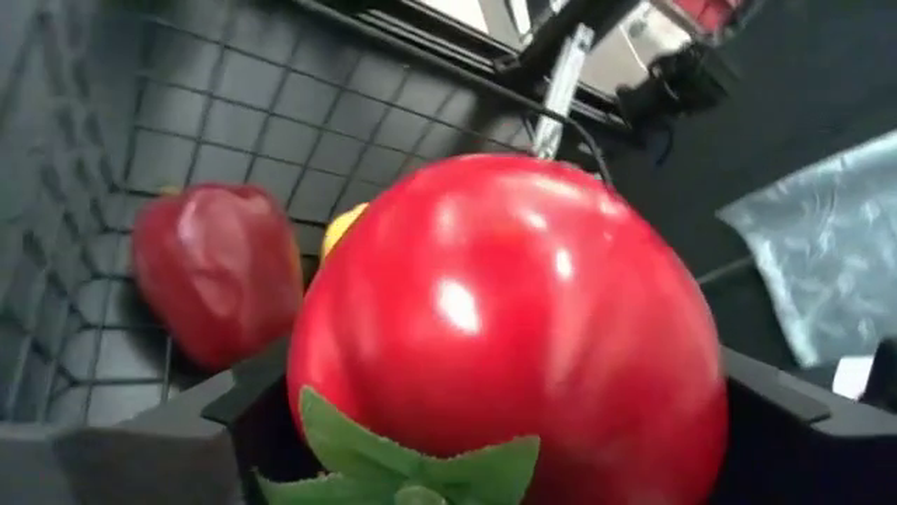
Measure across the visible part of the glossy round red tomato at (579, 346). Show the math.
Real size ≈ 6.3 cm
Opposite edges: (333, 250), (725, 404)
Size in pixels = √((725 - 333)² + (404 - 250)²) = 421 px
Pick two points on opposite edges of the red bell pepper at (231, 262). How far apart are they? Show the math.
Real size ≈ 6.8 cm
Opposite edges: (151, 303), (292, 232)
Size in pixels = √((292 - 151)² + (303 - 232)²) = 158 px
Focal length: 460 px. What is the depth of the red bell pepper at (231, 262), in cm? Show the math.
Distance from the camera = focal length · real size / size in pixels = 460 · 6.8 / 158 = 19.8 cm
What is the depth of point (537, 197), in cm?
6.7
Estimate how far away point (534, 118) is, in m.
0.52
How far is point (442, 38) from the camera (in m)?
0.50
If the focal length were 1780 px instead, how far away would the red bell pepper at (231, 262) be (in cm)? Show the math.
Distance from the camera = focal length · real size / size in pixels = 1780 · 6.8 / 158 = 76.6 cm
